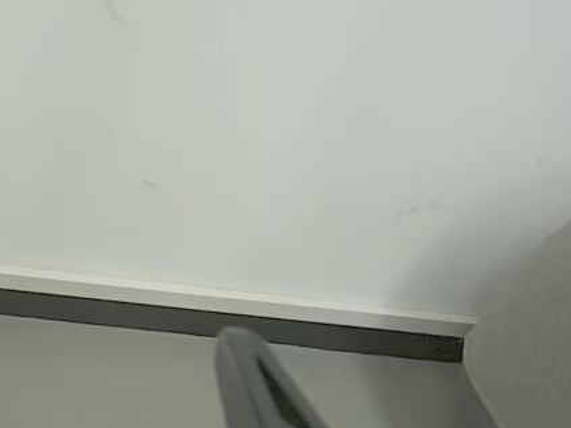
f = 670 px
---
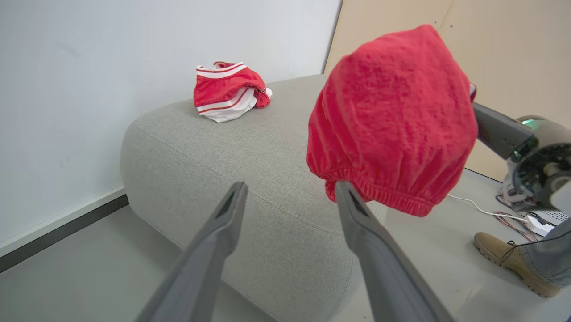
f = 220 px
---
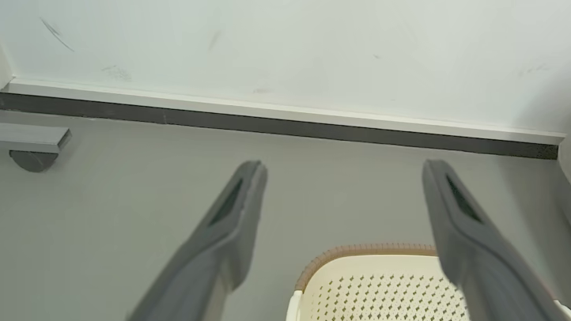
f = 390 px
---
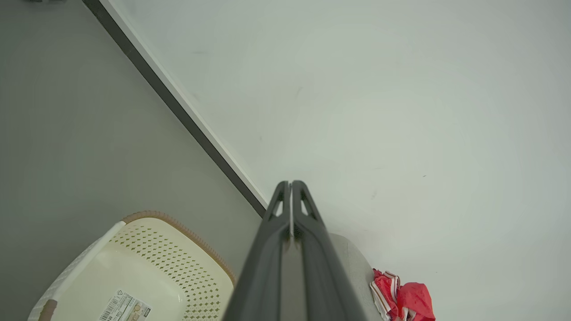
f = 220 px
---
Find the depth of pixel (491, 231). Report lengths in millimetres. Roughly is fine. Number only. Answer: 760
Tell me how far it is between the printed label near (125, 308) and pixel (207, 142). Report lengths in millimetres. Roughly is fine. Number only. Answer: 480
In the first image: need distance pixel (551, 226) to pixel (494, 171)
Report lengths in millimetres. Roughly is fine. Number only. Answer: 117
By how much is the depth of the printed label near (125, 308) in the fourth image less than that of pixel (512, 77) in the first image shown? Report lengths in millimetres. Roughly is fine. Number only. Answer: 350
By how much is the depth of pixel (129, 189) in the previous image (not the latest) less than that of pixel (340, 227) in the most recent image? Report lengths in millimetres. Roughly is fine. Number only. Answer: 176
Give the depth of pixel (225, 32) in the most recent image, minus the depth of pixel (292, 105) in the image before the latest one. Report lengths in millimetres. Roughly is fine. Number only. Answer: -232
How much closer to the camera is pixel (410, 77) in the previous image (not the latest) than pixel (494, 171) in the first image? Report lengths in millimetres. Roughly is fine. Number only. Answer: 116
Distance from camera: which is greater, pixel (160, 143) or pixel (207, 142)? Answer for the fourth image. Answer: pixel (207, 142)
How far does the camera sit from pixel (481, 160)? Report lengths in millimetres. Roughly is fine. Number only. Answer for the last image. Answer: 615
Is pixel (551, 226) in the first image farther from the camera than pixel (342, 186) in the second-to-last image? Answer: Yes
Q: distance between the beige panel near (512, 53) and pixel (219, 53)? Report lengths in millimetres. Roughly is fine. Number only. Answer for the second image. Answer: 1499
